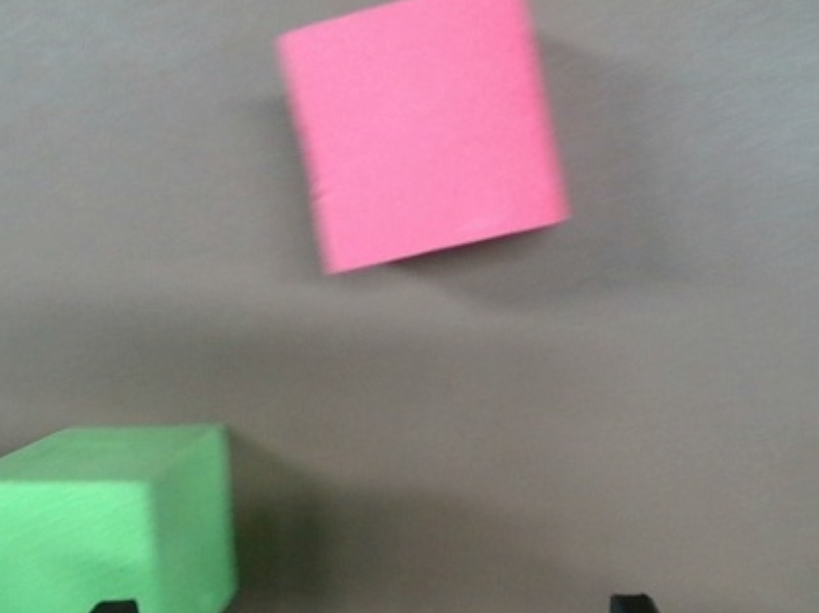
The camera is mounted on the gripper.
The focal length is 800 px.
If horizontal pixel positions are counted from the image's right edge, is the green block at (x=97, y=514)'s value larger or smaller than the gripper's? larger
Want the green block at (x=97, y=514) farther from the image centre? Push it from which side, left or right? right
